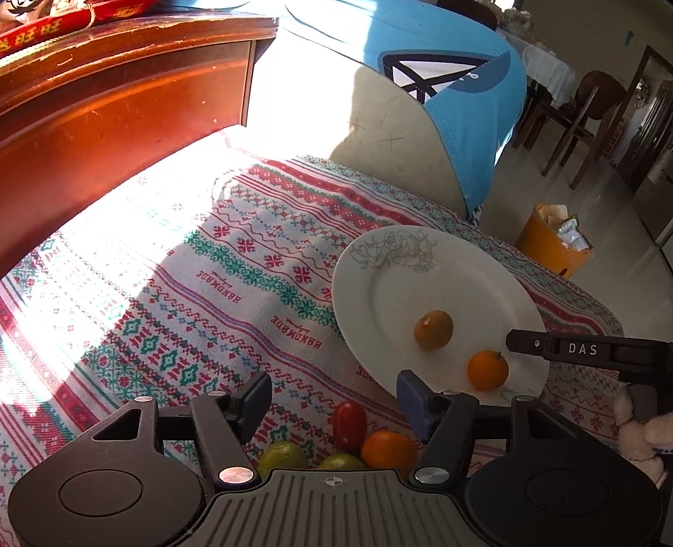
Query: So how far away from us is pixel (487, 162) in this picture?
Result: Around 327 mm.
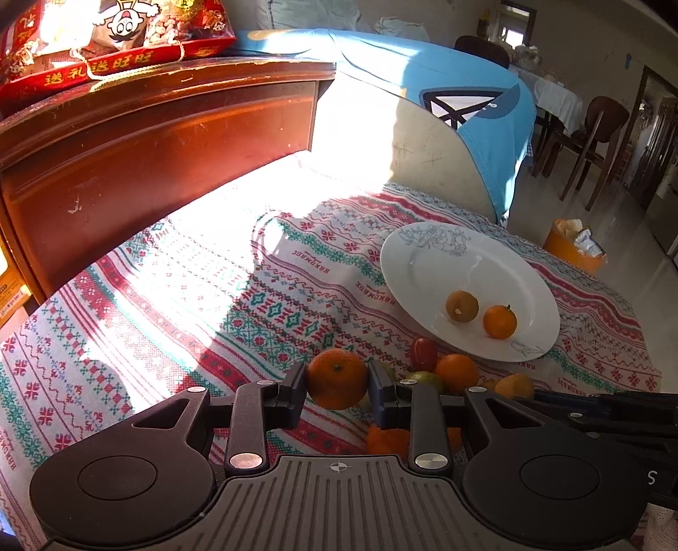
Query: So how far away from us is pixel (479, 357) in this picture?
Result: Around 225 mm.
